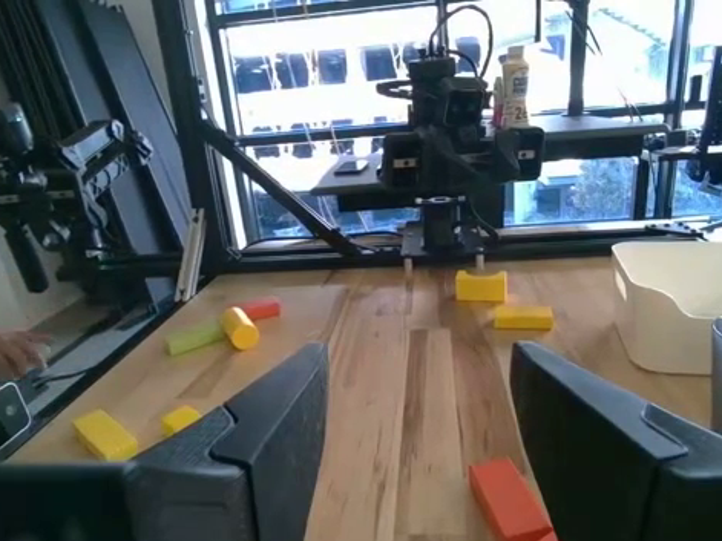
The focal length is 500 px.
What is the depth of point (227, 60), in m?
3.581
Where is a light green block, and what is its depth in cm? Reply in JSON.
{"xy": [201, 336], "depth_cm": 56.1}
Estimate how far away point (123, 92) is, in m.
2.633
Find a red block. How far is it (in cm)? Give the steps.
Pixel: (517, 521)
Opposite edges: (484, 516), (530, 491)
Size in the image = √((530 − 484)² + (516 − 491)²) = 52 px
Actual size ≈ 3.2 cm
Distance from the camera = focal length × actual size / size in the image = 500 × 3.2 / 52 = 30.8 cm
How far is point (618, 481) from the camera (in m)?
0.068
